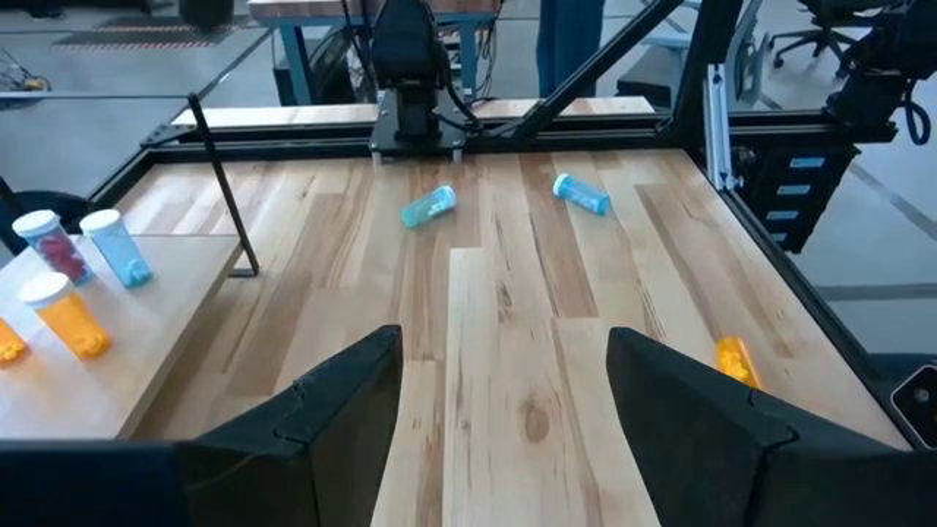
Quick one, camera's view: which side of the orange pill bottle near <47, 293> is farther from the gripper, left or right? left
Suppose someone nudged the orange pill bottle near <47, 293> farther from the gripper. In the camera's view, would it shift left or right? left
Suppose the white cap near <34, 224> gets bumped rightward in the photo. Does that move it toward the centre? yes
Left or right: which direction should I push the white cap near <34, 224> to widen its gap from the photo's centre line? left
